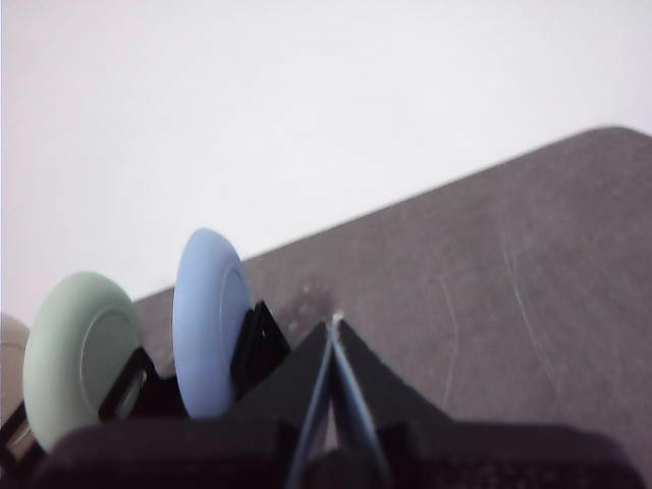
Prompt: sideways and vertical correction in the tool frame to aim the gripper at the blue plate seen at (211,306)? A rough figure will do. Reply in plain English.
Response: It's 0.11 m to the left and 0.13 m down in the gripper's frame.

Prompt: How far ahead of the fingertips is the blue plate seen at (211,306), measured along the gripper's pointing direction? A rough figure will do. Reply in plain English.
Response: Approx. 0.24 m.

